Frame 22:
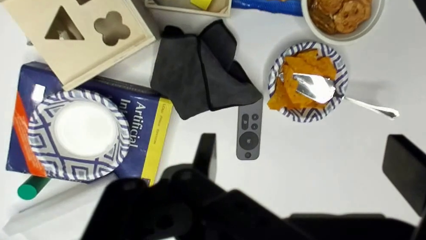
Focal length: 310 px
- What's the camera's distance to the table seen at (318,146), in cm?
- 63.3cm
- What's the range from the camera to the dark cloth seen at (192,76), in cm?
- 52.8cm
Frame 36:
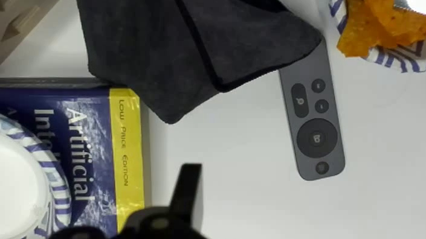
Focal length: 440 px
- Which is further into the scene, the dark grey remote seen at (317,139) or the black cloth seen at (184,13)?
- the dark grey remote
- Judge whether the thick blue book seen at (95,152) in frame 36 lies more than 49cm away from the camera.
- nope
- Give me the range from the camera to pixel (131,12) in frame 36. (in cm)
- 32.9cm
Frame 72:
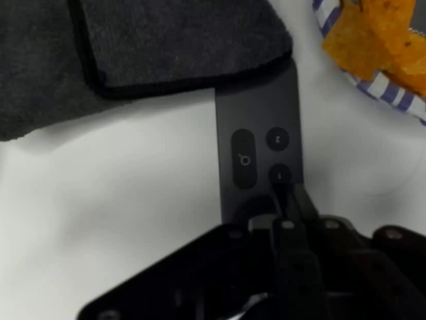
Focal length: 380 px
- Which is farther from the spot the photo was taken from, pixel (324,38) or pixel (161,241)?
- pixel (161,241)
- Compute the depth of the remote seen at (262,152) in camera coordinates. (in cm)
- 20.2cm
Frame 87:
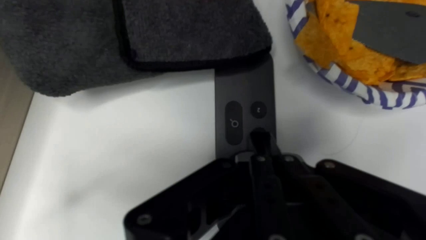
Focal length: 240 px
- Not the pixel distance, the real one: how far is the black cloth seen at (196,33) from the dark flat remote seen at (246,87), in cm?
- 5.6cm
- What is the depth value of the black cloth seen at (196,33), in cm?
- 15.1cm
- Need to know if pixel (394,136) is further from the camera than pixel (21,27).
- yep
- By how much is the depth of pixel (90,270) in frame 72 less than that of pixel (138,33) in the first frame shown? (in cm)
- 22.9cm
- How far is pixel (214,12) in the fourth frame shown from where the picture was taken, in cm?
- 14.6cm
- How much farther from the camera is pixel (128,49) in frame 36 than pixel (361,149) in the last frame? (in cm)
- 14.0cm
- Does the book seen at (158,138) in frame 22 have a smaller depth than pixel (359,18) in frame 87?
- nope
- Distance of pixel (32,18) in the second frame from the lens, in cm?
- 37.0cm
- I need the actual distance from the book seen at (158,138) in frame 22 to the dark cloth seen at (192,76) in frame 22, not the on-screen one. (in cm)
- 12.6cm
